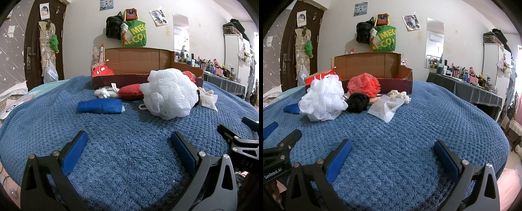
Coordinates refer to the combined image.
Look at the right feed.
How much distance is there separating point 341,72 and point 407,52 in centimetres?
109.0

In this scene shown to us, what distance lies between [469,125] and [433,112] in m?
0.079

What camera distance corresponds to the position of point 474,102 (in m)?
0.833

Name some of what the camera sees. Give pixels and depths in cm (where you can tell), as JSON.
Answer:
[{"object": "red-orange mesh pouf", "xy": [364, 86]}, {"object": "clear plastic pouch", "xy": [387, 108]}, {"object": "black bag", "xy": [363, 32], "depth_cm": 89.6}, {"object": "black knotted yarn ball", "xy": [358, 103], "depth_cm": 16.6}, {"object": "green tote bag", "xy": [383, 39], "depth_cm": 98.2}]

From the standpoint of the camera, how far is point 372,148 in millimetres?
102

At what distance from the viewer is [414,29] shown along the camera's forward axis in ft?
3.367

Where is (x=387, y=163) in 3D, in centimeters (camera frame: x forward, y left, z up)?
(8.5, 0.5, -4.8)

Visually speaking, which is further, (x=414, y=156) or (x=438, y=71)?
(x=438, y=71)

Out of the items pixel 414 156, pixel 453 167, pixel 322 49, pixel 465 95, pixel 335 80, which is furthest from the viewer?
pixel 322 49

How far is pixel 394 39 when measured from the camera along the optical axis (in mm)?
1016

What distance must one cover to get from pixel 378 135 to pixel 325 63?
5.678ft

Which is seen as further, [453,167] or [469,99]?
[469,99]

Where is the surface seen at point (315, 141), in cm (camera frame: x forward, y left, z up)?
(9.6, 10.0, -3.8)

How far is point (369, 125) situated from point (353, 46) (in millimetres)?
1480

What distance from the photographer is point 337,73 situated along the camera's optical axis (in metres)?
0.451

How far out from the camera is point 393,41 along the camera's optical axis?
1.033 m

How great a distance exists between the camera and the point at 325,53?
43.60 inches

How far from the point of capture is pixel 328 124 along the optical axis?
0.132 metres
